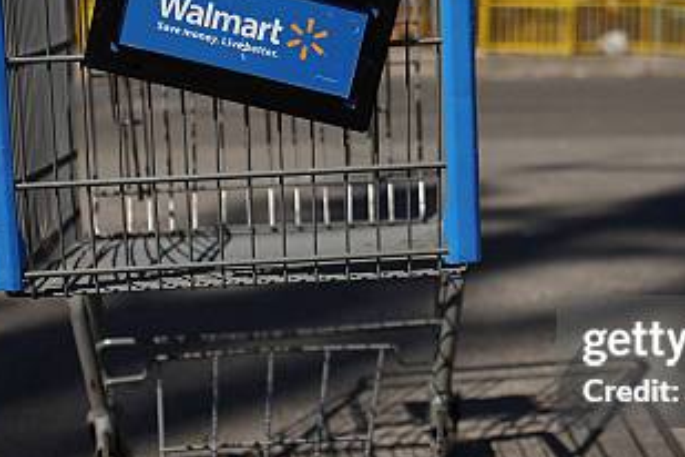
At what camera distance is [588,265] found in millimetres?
6938

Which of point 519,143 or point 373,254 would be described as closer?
point 373,254

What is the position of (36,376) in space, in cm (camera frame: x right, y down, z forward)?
(-107, 52, 540)

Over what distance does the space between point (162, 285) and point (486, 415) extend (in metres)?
1.93

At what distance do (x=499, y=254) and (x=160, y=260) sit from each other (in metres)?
4.27

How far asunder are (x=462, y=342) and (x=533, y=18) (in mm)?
17995

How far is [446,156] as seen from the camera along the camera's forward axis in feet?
9.62

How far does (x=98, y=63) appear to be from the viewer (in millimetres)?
2885

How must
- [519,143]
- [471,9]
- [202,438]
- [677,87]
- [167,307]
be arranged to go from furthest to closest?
[677,87]
[519,143]
[167,307]
[202,438]
[471,9]

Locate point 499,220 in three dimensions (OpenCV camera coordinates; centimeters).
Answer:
(86, -4, 818)

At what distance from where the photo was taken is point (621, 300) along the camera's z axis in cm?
618

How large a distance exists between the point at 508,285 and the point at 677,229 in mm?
1588

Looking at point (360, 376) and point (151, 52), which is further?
point (360, 376)

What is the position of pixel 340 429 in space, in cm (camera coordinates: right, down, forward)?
(-1, 62, 468)

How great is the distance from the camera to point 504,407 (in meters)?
4.84

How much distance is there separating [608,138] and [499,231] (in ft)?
15.0

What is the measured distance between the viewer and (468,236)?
2.96 m

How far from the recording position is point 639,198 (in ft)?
28.9

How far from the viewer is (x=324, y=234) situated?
343 centimetres

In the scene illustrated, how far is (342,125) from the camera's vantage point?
2917 mm

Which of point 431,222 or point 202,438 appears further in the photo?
point 202,438

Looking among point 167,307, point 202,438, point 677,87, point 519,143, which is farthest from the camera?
point 677,87

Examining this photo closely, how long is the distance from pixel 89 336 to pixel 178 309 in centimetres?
256
